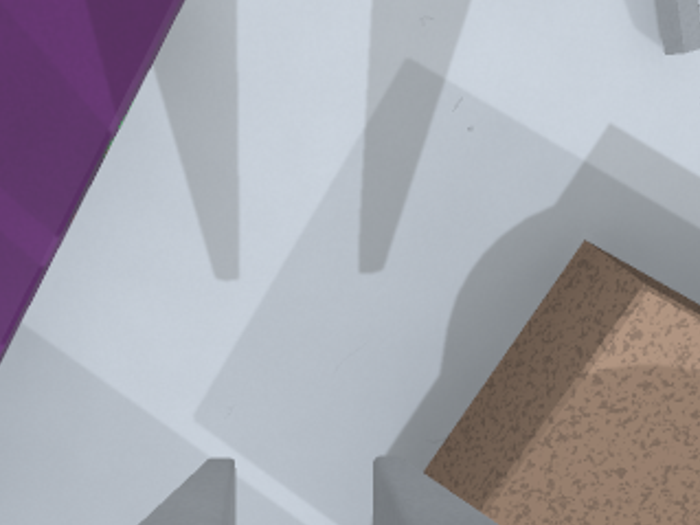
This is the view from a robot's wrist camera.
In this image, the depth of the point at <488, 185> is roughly 155 millimetres.
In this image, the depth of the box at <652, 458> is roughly 151 millimetres.
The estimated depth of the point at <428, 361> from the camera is 167 millimetres.
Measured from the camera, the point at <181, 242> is 150 millimetres away.
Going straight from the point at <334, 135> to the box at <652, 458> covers 82 millimetres.
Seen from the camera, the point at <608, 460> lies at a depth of 150 millimetres.
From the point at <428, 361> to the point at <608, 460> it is 38 millimetres.
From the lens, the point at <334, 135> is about 147 millimetres away.
